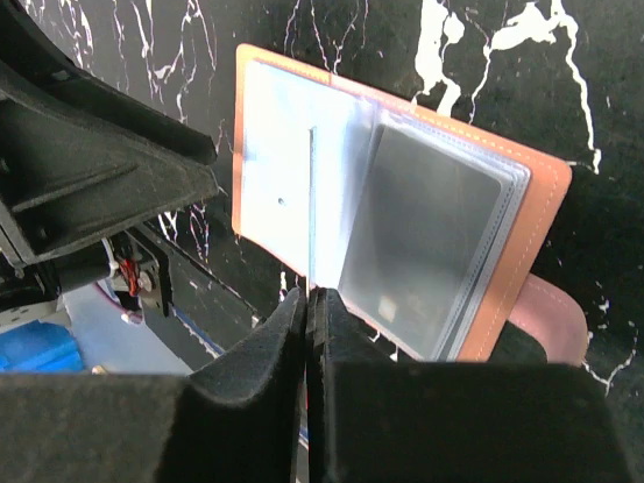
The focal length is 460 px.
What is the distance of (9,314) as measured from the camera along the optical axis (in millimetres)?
365

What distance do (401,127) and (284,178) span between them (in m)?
0.073

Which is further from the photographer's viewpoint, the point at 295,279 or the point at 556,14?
the point at 295,279

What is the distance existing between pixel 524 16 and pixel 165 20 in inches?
8.23

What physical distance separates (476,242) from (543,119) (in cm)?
4.5

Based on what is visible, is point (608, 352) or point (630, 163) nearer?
point (630, 163)

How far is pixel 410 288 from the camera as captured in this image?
18.6 centimetres

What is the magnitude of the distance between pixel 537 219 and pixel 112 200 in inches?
6.59

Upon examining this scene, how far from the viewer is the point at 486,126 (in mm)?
152

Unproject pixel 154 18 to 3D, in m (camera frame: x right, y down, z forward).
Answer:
(-0.099, -0.133, 0.273)

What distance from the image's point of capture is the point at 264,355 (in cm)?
9.1

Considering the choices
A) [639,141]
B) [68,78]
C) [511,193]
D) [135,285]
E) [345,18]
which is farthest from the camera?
[135,285]

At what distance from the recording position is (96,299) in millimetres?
583

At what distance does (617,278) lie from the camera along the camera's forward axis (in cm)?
13.7

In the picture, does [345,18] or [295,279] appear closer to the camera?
[345,18]

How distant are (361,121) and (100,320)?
1.772 feet

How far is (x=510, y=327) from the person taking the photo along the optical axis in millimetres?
170

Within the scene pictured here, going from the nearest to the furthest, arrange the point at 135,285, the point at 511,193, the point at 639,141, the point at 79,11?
the point at 639,141
the point at 511,193
the point at 79,11
the point at 135,285

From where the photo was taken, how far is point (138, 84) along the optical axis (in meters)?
0.314

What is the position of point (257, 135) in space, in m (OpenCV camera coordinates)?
(-0.031, -0.051, 0.224)

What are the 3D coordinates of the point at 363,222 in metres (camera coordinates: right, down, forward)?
(0.018, -0.008, 0.194)

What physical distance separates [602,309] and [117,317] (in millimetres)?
522

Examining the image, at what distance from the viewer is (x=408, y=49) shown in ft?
0.534
